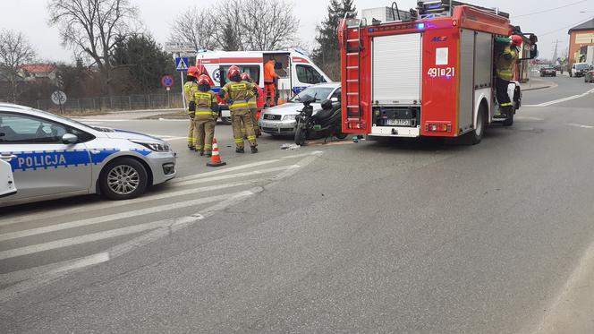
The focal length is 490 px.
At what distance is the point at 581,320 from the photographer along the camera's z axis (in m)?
3.41

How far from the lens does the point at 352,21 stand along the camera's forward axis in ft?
35.2

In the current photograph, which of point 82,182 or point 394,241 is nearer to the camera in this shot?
point 394,241

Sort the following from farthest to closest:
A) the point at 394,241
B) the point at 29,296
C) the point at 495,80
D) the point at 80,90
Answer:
the point at 80,90
the point at 495,80
the point at 394,241
the point at 29,296

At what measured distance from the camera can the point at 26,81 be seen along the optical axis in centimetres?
5906

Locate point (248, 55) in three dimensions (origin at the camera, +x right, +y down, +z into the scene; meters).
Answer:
(-1.92, -4.39, 19.16)

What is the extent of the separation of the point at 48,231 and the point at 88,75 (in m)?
55.7

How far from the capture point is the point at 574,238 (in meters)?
5.04

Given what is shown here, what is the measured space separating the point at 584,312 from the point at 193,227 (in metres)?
3.98

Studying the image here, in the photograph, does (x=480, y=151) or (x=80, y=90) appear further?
(x=80, y=90)

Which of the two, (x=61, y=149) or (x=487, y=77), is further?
(x=487, y=77)

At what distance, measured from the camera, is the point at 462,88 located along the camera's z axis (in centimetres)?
996

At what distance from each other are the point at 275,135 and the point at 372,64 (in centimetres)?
481

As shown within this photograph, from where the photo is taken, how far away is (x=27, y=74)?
206ft

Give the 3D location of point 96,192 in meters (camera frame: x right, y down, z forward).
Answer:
(-2.94, 0.37, 7.13)

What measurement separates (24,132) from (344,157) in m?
5.99

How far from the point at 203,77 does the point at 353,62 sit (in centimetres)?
338

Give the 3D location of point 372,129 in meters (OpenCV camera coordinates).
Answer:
(1.67, -0.83, 10.76)

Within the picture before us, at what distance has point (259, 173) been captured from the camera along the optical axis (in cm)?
897

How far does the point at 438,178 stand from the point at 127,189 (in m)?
4.92

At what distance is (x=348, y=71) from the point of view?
10.8 metres

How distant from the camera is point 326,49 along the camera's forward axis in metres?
58.1

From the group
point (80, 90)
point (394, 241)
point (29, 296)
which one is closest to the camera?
point (29, 296)
